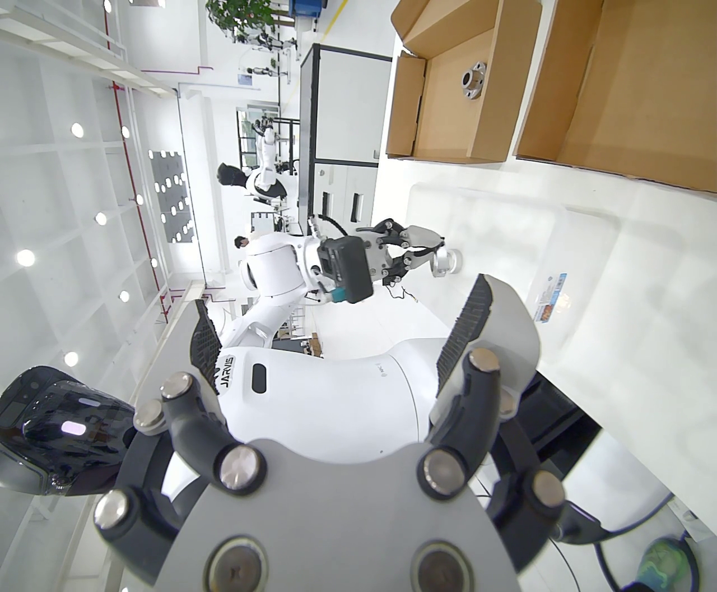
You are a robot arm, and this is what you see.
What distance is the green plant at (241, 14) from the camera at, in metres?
3.09
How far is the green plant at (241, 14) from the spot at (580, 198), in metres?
4.53
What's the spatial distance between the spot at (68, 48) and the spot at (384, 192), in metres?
4.87
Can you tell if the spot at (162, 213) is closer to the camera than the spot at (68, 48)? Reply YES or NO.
NO
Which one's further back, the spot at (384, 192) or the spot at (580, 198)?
spot at (384, 192)
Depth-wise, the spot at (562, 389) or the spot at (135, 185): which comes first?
spot at (562, 389)
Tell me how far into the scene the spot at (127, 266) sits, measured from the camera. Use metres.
4.83
